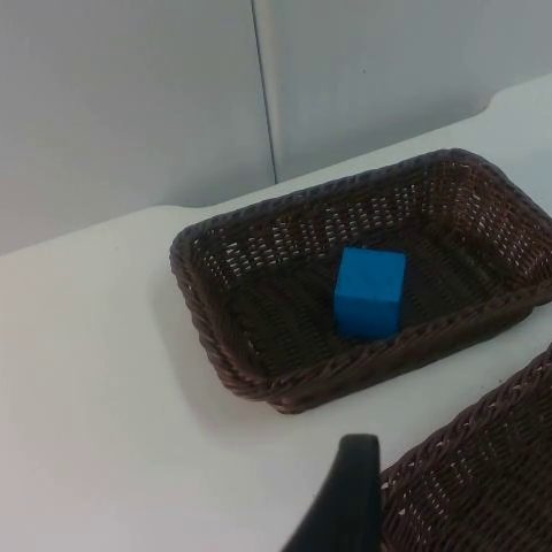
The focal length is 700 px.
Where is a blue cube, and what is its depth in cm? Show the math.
Location: (367, 299)
Endpoints: (364, 337), (372, 250)
Apparent size = sqrt((372 - 364)^2 + (337 - 250)^2) = 87 px
Real size: about 6.8 cm
Depth = focal length * real size / apparent size = 700 * 6.8 / 87 = 54.7 cm
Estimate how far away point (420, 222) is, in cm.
65.1
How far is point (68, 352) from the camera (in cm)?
57.3
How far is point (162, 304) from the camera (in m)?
0.609
